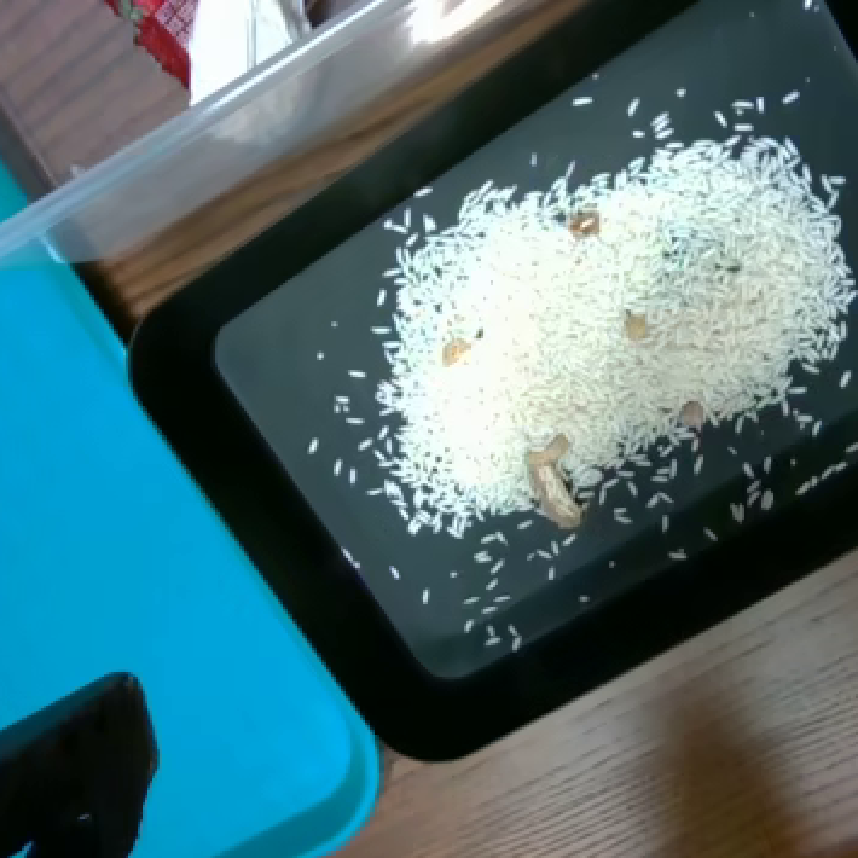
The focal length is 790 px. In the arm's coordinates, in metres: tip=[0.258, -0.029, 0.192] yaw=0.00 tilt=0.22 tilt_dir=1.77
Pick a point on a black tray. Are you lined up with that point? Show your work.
Black tray: pixel (247, 349)
Going straight down, the gripper lands at: (549, 414)
Error right in the image ≈ -0.114 m
Error up in the image ≈ 0.022 m
Image right, in the arm's axes = (cos(yaw), sin(yaw)) = (cos(0.00), sin(0.00)) = (1.000, 0.000)
Image up, in the arm's axes = (-sin(yaw), cos(yaw)) = (0.000, 1.000)
Move = error right × image right + error up × image up = -0.114 × (1.000, 0.000) + 0.022 × (0.000, 1.000) = (-0.114, 0.022) m
New position = tip + move = (0.258, -0.029) + (-0.114, 0.022) = (0.144, -0.007) m
Length of the move = √((-0.114)² + 0.022²) = 0.116 m
Lined up (within 0.02 m)? 0.116 ≥ 0.02, so no
